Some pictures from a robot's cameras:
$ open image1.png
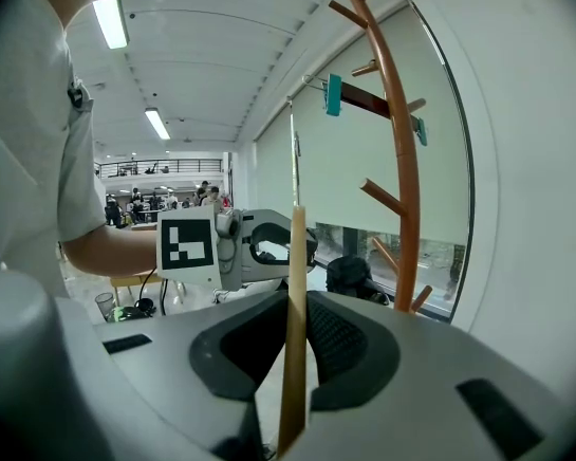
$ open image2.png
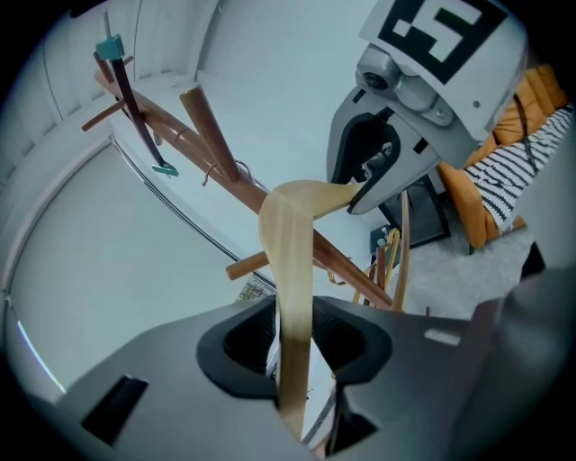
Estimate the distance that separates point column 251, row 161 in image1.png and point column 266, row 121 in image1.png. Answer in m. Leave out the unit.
1.17
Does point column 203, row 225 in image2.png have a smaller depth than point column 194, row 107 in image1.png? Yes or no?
Yes
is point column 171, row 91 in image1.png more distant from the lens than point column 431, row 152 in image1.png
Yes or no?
Yes
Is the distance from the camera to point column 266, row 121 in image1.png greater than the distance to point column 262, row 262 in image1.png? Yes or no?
Yes
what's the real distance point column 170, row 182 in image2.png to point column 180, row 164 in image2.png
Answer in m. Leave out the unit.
0.13
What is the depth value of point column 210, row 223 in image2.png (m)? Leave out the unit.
0.69
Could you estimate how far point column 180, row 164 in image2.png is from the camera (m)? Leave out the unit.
0.61
